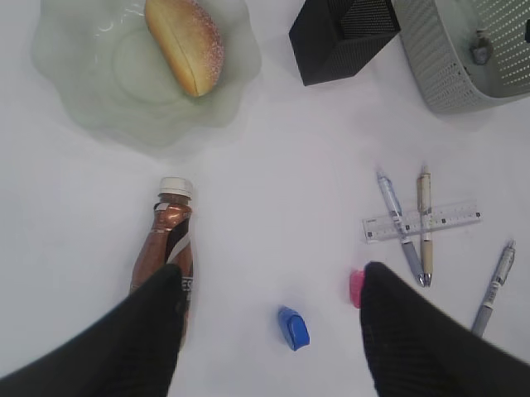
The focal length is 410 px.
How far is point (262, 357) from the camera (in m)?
0.433
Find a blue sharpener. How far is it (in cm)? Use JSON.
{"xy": [293, 326], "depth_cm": 41.0}
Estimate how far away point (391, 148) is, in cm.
51.2
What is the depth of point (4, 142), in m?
0.415
